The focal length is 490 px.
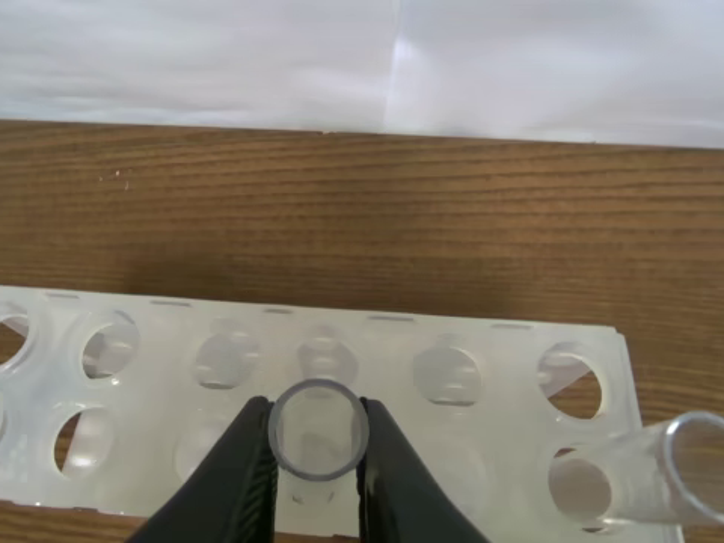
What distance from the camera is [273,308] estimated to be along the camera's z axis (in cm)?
13.0

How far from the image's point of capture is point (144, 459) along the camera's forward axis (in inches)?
4.49

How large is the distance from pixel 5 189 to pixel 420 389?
0.27m

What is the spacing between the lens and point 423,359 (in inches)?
5.00

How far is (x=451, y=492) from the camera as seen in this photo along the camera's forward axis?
0.11 m

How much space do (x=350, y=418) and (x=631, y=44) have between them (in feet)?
0.75

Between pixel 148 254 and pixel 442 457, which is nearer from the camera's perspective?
pixel 442 457

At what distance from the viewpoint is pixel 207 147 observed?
0.909ft

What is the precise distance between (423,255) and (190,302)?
141mm

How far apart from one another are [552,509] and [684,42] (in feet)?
0.72

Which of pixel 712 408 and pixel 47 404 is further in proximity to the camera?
pixel 712 408

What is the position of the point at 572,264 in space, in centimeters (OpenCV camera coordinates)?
(10.2, -0.3, 24.9)

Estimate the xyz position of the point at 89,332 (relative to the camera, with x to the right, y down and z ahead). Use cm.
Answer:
(-7.4, 1.7, 12.7)

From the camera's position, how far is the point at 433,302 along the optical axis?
0.775ft

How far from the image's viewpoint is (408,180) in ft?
0.89

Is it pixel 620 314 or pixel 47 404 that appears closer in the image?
pixel 47 404

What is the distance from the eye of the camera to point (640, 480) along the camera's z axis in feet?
0.34
